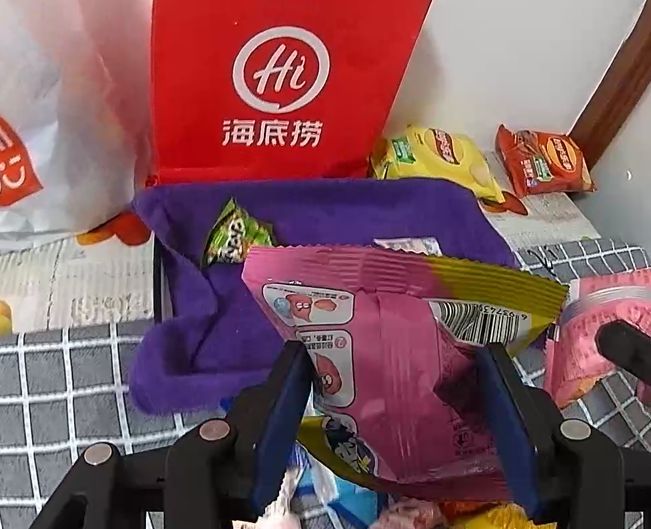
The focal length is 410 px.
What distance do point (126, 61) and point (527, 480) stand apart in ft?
1.507

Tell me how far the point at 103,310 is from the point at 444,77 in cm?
48.5

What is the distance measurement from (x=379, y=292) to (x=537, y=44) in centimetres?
55.3

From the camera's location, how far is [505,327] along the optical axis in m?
0.117

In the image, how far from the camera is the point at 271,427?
0.083 metres

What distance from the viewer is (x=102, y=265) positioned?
0.343 metres

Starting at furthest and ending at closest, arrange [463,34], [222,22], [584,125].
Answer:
[584,125], [463,34], [222,22]

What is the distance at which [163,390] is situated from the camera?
254 millimetres

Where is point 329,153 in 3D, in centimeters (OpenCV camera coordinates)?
(0.2, -11.2, 40.5)

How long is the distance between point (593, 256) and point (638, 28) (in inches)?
16.02

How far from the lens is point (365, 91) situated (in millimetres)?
357

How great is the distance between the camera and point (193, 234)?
14.83 inches

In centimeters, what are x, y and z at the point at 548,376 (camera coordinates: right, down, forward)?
(11.2, 6.0, 18.2)

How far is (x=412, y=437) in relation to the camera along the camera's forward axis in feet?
0.345

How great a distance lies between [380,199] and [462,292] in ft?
1.106

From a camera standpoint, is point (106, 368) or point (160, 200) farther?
point (160, 200)

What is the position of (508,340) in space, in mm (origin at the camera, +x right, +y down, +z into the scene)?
(56, 24, 117)

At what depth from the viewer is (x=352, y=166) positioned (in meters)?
0.425

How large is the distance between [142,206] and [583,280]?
1.129 ft

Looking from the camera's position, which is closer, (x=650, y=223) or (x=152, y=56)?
(x=152, y=56)

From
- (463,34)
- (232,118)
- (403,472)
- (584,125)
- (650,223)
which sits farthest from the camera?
(584,125)

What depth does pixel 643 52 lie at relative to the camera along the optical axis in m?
0.452

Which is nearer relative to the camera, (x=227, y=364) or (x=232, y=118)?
(x=227, y=364)
